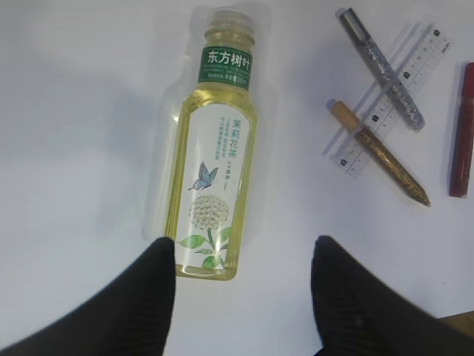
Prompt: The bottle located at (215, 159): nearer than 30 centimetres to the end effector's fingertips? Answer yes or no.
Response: yes

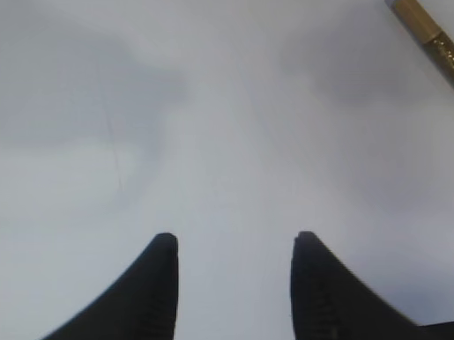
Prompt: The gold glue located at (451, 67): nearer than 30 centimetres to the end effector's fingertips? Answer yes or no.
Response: yes

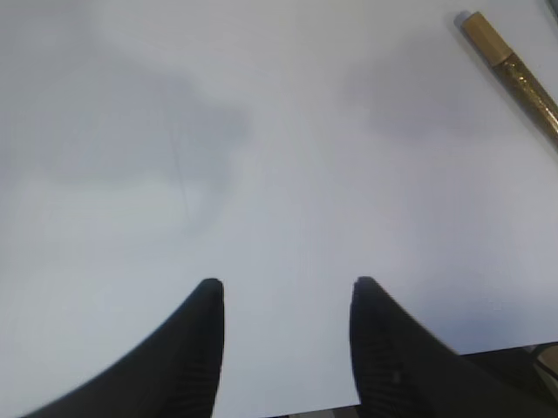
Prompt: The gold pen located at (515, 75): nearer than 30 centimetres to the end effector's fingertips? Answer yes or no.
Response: yes

